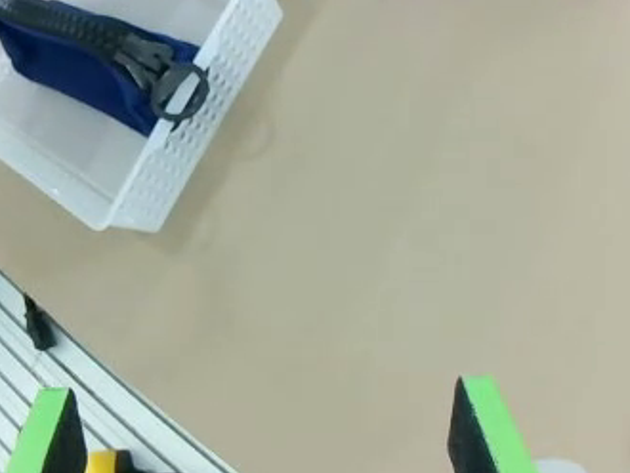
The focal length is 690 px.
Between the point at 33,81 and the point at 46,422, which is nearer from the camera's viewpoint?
the point at 46,422

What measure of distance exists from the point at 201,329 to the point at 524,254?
8.82 inches

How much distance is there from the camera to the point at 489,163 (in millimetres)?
435

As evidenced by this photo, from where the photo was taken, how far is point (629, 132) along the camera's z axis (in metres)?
0.407

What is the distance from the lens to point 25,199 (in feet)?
1.836

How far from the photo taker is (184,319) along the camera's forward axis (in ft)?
1.596

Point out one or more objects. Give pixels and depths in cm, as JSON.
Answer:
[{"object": "table", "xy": [218, 285], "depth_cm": 48.2}, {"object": "pouch", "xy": [86, 56], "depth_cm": 47.5}]

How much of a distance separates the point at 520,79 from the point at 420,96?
0.068m

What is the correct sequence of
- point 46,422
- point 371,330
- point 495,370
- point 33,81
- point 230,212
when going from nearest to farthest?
1. point 46,422
2. point 495,370
3. point 371,330
4. point 230,212
5. point 33,81

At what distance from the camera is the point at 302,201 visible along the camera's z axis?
18.63 inches

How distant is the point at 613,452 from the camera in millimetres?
376

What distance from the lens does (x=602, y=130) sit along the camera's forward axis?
0.413 metres

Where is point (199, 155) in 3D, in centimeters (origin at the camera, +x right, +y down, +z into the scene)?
(-8.4, -5.9, 50.1)

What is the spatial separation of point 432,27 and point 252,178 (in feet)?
0.542

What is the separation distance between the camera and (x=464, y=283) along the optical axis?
427 mm

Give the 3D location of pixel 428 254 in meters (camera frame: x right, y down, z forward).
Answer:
(0.072, 0.012, 0.438)

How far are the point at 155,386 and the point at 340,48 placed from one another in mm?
277

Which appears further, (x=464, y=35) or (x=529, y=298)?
(x=464, y=35)
